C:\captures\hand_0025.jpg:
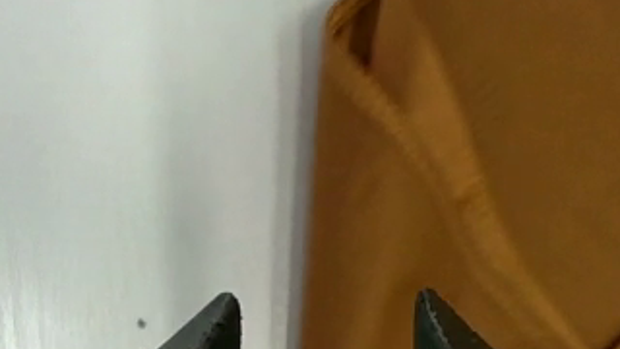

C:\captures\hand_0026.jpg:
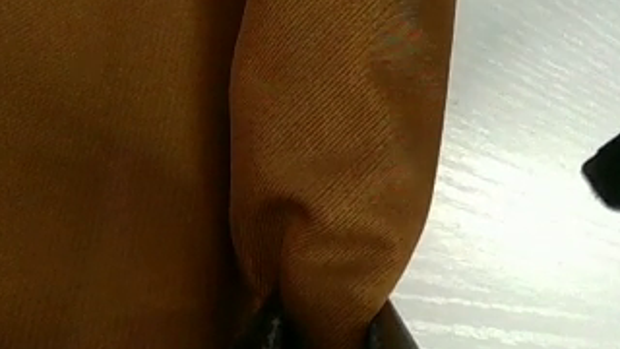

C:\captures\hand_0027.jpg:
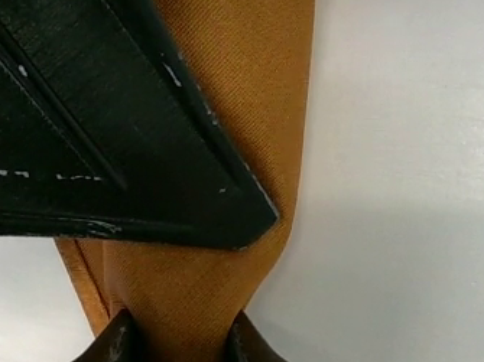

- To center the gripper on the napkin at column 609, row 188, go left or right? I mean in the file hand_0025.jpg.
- Right.
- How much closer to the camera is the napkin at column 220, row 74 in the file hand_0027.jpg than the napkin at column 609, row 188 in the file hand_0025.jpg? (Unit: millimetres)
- 155 mm.
